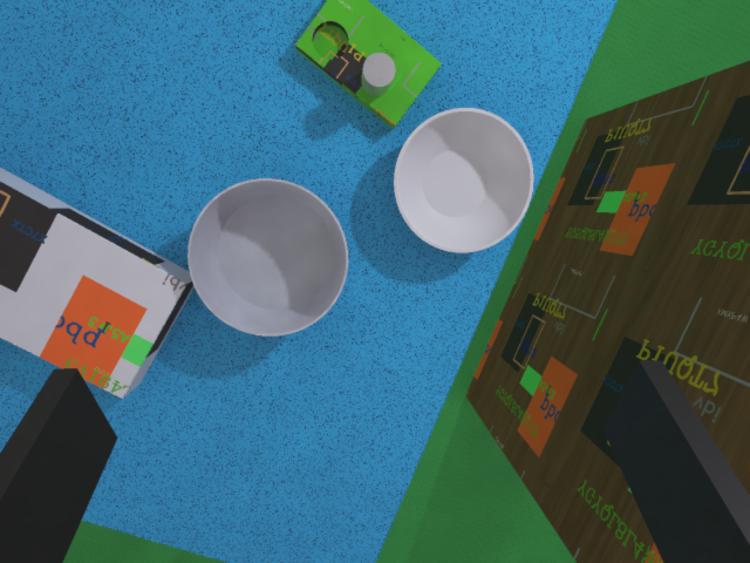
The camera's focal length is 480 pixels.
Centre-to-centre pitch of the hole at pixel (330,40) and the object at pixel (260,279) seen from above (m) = 0.165
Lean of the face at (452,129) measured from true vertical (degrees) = 48
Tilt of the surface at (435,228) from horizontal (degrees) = 41
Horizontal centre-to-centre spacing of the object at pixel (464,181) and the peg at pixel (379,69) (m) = 0.100
